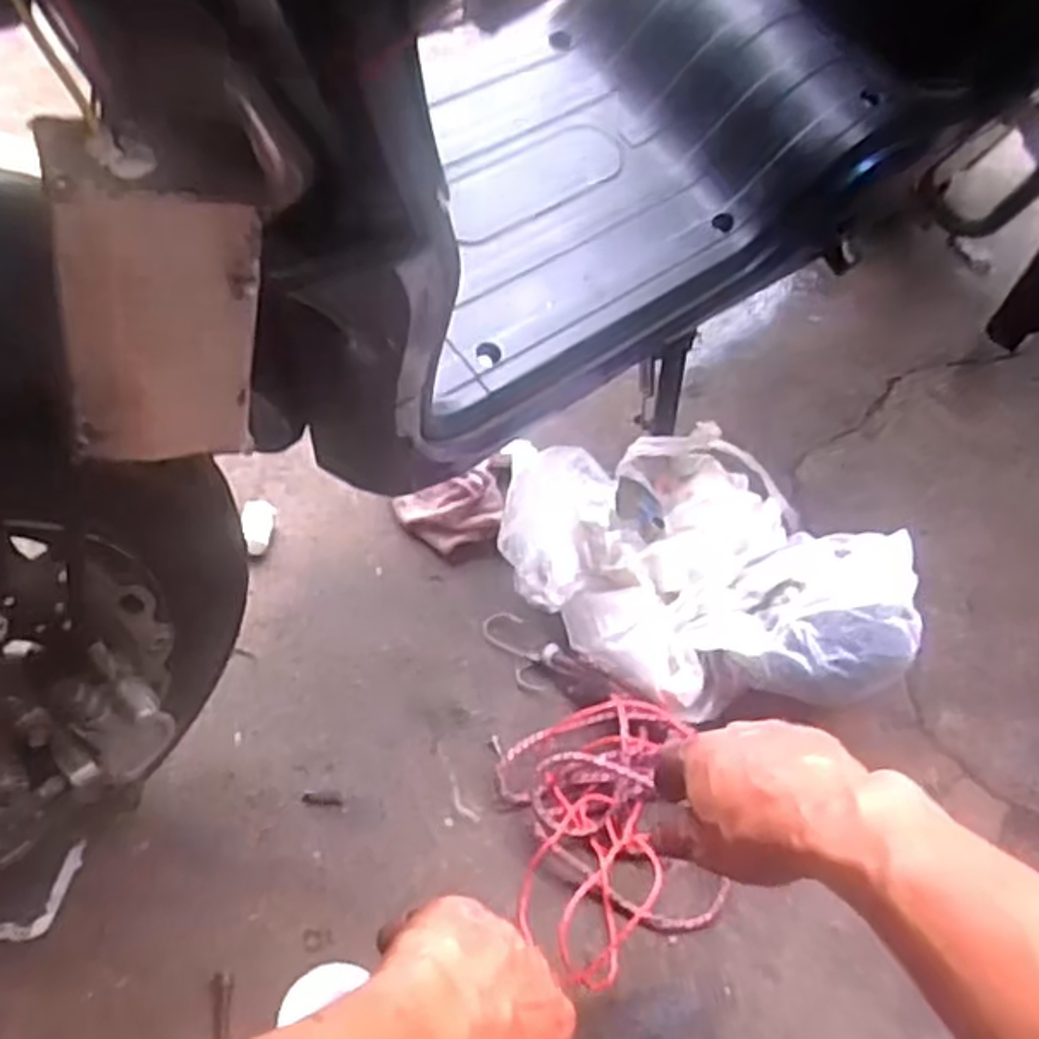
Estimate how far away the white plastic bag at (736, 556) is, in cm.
75.2
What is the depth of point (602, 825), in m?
0.62
